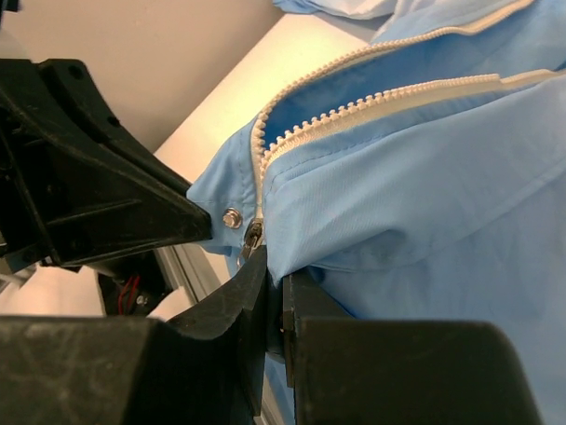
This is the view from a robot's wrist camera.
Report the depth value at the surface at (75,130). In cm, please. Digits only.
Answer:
17.9
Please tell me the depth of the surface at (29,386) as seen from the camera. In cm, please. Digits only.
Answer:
3.1
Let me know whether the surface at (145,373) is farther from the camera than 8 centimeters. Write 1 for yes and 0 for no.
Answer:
0
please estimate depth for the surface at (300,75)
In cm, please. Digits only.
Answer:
52.2
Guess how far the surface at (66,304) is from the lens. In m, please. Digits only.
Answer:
0.577
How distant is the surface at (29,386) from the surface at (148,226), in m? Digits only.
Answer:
0.157
